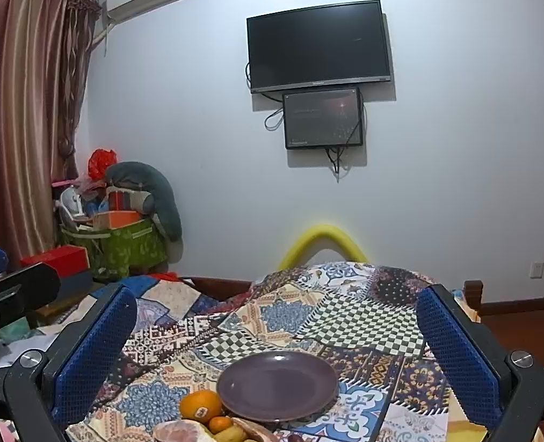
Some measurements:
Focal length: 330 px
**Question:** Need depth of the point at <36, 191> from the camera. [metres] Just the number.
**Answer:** 1.630

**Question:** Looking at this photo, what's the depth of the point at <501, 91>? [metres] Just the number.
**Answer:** 1.281

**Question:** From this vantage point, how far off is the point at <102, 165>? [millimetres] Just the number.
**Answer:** 2033

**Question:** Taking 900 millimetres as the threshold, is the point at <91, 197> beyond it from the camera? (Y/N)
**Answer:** Y

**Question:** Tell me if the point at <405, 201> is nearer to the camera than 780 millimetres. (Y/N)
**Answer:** N

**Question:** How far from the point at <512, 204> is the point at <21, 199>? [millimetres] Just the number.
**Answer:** 2697

